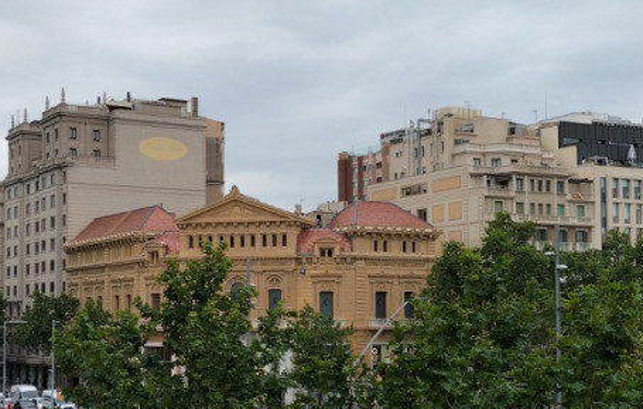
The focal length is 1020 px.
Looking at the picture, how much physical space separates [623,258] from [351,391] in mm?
68360

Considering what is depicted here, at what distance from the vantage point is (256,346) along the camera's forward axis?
57.9 ft

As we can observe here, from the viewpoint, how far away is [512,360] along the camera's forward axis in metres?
13.1

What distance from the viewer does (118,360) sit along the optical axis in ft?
57.1

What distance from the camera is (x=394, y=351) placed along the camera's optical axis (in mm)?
13654

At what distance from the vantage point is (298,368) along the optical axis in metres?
14.5

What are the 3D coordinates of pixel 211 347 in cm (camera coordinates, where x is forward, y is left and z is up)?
(1699, 185, -240)

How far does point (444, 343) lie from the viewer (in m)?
13.0

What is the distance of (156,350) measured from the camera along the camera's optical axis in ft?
62.2

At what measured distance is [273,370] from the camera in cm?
1796

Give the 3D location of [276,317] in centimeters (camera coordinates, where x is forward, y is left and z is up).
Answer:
(1762, 78, -197)

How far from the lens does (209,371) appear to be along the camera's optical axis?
55.5 feet

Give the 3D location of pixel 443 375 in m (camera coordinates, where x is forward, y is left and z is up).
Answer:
(12.42, -1.49, -2.10)

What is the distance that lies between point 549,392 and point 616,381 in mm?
871

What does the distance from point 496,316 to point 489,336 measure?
347mm

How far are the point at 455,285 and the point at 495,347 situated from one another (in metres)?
59.7
